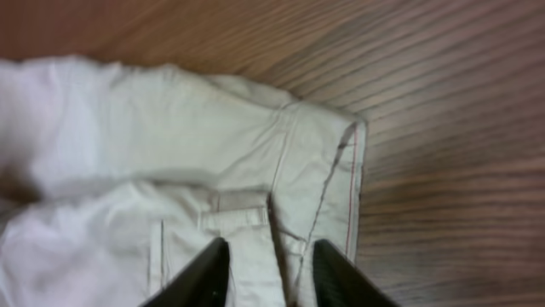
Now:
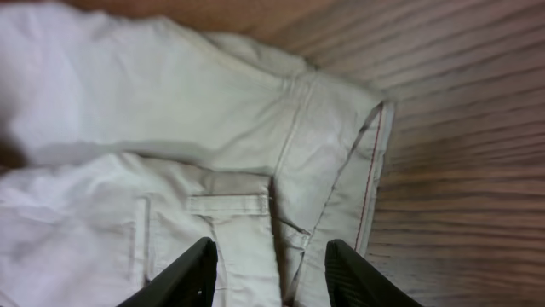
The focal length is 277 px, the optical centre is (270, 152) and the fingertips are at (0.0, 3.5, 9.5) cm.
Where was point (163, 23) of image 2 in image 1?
[172, 70]
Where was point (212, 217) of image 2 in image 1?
[220, 231]
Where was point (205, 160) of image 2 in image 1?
[211, 183]
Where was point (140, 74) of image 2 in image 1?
[150, 114]
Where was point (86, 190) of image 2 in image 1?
[105, 218]
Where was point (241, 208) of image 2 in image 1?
[245, 221]
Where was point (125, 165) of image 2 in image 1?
[141, 192]
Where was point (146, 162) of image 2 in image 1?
[160, 188]
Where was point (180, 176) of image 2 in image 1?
[190, 197]
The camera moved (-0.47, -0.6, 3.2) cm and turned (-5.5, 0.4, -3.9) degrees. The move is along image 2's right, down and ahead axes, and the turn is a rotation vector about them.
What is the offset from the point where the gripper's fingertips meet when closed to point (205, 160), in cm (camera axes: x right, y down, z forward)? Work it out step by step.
Match in image 1: (211, 183)
Lens distortion: small
With the camera's turn undone = (211, 183) rotated by (5.5, -0.4, 3.9) degrees = (208, 152)
Shift in y = 152 − 160 = -8 px, too small to triangulate
Depth by eye ≈ 21.9 cm
Right of the camera = (x − centre x) × depth ÷ focal length = (205 − 270) × 21.9 ÷ 277 = -5.1 cm
Down from the camera = (y − centre y) × depth ÷ focal length = (160 − 152) × 21.9 ÷ 277 = 0.6 cm
Offset = (right, down, depth) − fingertips = (-5.1, 0.6, 21.9) − (0.0, 3.5, 9.5) = (-5.1, -2.9, 12.4) cm
Would closing now pinch that exact spot? no
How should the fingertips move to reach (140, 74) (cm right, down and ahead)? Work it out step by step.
Match in image 1: (150, 114)
Lens distortion: small
With the camera's turn undone = (150, 114) rotated by (5.5, -0.4, 3.9) degrees = (149, 78)
Shift in x = 149 − 140 = 9 px, too small to triangulate
Depth by eye ≈ 23.6 cm
Right of the camera = (x − centre x) × depth ÷ focal length = (140 − 270) × 23.6 ÷ 277 = -11.1 cm
Down from the camera = (y − centre y) × depth ÷ focal length = (74 − 152) × 23.6 ÷ 277 = -6.6 cm
Offset = (right, down, depth) − fingertips = (-11.1, -6.6, 23.6) − (0.0, 3.5, 9.5) = (-11.1, -10.1, 14.1) cm
Would closing now pinch that exact spot? no
